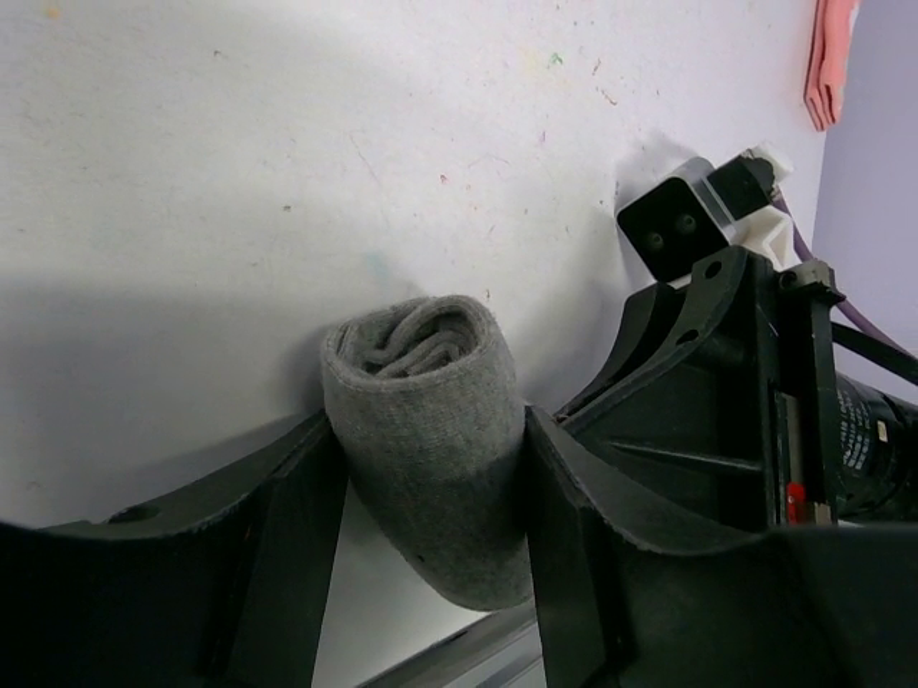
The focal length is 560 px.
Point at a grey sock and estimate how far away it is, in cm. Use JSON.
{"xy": [425, 412], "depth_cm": 11.4}
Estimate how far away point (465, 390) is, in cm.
11.5
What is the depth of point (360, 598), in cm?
16.6
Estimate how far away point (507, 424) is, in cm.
12.5
